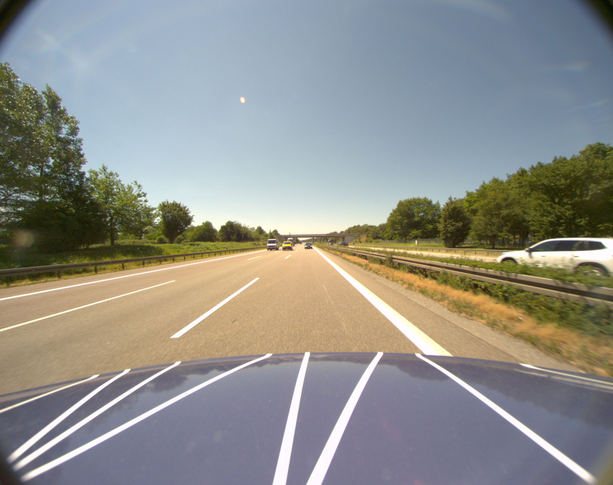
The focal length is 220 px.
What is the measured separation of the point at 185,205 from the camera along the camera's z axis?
37279 mm

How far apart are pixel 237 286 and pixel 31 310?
5628mm

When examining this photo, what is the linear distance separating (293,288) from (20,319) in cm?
708

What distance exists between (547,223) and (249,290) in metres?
32.6

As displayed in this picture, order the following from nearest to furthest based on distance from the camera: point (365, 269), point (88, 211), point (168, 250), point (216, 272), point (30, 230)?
point (365, 269), point (216, 272), point (30, 230), point (88, 211), point (168, 250)

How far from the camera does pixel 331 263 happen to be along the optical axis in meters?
15.9

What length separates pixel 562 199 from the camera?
76.2ft

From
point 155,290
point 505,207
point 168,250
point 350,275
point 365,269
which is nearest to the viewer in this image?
point 155,290

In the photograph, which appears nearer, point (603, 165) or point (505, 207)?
point (603, 165)

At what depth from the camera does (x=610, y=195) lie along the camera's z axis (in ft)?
67.2

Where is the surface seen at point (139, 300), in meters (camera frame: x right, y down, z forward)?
(-5.35, 1.76, 6.85)

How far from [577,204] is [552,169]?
4.04 m

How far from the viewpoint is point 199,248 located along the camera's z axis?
111 feet

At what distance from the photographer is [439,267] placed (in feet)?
22.1

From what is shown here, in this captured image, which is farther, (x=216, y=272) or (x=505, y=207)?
(x=505, y=207)

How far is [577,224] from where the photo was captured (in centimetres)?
2067

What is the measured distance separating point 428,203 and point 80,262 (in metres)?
88.1

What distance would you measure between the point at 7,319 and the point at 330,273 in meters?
10.5

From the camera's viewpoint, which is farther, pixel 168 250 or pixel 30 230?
pixel 168 250

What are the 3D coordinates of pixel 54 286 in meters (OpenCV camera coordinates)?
(-11.77, 1.93, 10.02)

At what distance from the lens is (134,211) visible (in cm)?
2334

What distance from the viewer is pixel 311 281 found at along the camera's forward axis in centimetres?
907

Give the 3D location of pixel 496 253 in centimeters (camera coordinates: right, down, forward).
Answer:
(2574, 120, 2941)
